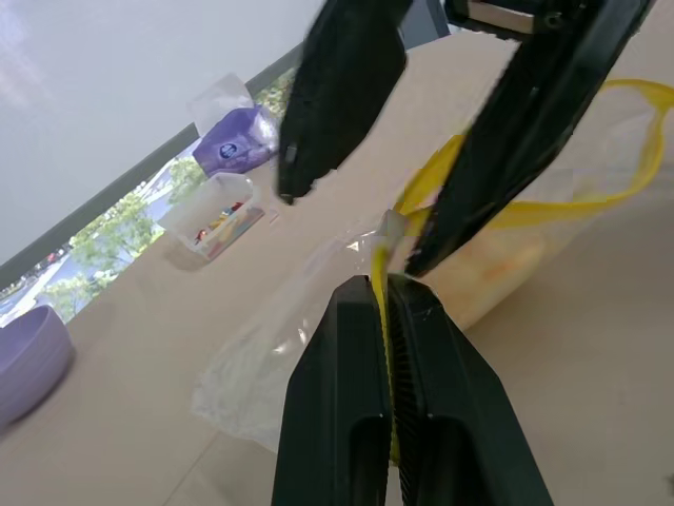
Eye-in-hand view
Taking 30 cm as the threshold, is the point at (414, 208) beyond it from the camera?

no

The point at (328, 108) — depth? Tell me briefly.

10.9 cm.

how far away is the point at (528, 41) from the camera in this shot
Tell me briefly.

9.2 cm.

